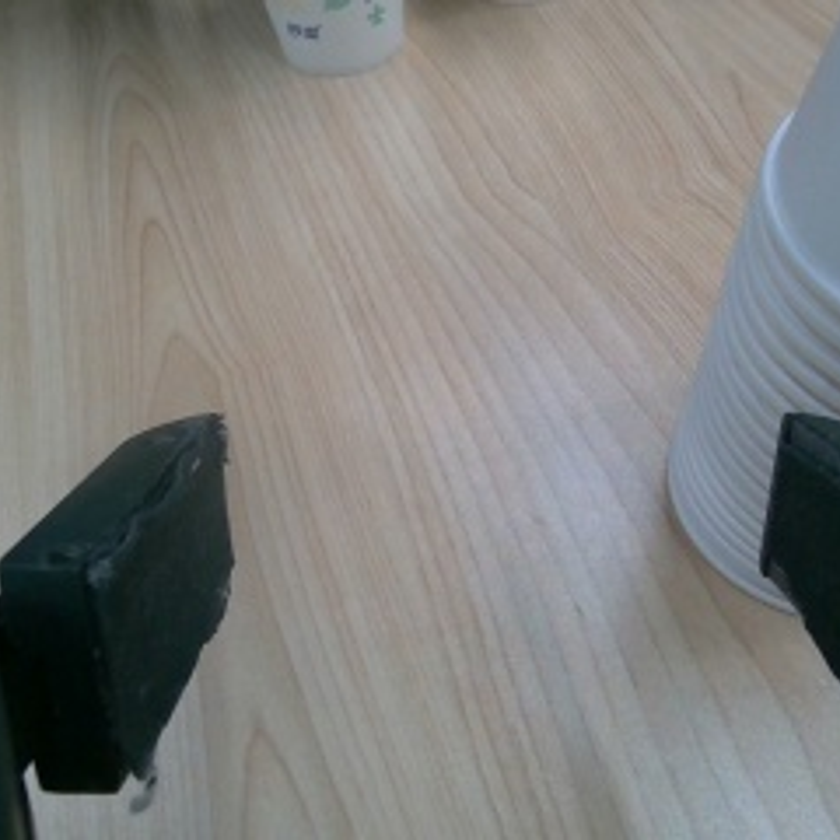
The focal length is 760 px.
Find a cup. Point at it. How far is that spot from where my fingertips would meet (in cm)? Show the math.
Where the fingertips would meet: pixel (496, 463), depth ≈ 11.2 cm
Cup: pixel (341, 36), depth ≈ 30.3 cm
Forward = object depth - fingertip depth = 30.3 - 11.2 = 19.1 cm
Right of the fingertips ≈ -4.7 cm
Down from the fingertips ≈ -15.9 cm
Straight-line distance = sqrt(forward^2 + right^2 + down^2) = sqrt(19.1^2 + (-4.7)^2 + (-15.9)^2) = 25.3 cm
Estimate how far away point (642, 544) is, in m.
0.191
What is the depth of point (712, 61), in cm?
29.7
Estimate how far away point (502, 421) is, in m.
0.215
